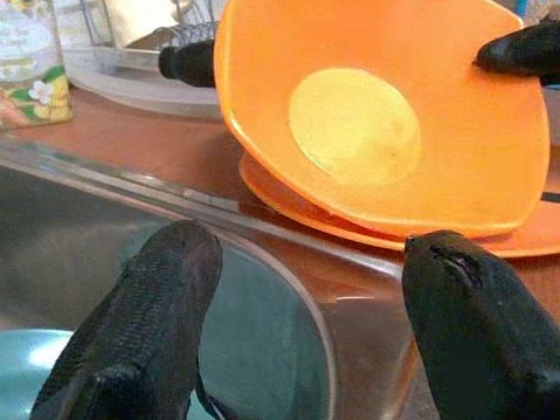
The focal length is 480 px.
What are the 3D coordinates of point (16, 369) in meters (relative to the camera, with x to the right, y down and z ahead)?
(-0.159, 0.096, 0.274)

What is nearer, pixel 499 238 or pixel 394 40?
pixel 499 238

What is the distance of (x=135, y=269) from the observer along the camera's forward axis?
7.9 cm

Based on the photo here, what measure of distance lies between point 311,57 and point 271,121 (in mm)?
66

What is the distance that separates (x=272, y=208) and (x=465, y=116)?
140mm

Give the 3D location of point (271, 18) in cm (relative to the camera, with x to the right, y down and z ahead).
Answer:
(-0.5, -10.8, 26.3)

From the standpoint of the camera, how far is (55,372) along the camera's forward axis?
6.2 cm

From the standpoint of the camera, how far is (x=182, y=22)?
0.501 meters

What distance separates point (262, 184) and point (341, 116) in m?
0.075

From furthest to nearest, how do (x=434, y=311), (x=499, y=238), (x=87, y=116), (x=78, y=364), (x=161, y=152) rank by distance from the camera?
(x=87, y=116) > (x=161, y=152) > (x=499, y=238) > (x=434, y=311) > (x=78, y=364)

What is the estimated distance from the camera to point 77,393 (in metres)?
0.056

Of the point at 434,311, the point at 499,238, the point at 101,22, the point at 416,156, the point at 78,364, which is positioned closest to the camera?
the point at 78,364

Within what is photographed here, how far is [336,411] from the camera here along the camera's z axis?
6.03 inches

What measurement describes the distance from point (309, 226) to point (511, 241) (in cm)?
9.8

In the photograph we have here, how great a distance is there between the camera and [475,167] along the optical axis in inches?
10.77

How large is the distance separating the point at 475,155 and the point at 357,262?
11.5cm

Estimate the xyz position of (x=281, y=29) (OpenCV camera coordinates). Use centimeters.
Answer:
(0.0, -10.4, 27.1)

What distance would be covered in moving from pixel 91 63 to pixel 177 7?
10.6 cm

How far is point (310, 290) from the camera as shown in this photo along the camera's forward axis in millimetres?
207

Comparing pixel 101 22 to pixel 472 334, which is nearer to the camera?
pixel 472 334

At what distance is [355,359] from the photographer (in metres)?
0.172

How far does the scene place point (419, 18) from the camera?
304 mm
